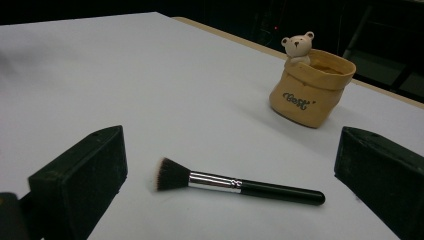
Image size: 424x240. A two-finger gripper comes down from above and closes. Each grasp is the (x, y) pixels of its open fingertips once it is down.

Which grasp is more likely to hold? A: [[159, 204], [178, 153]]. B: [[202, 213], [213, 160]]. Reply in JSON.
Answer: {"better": "B", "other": "off_balance"}

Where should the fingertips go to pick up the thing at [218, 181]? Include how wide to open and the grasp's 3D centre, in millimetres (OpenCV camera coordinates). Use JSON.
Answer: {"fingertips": [[239, 174], [240, 206]], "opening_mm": 32, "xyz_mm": [25, 62, 192]}

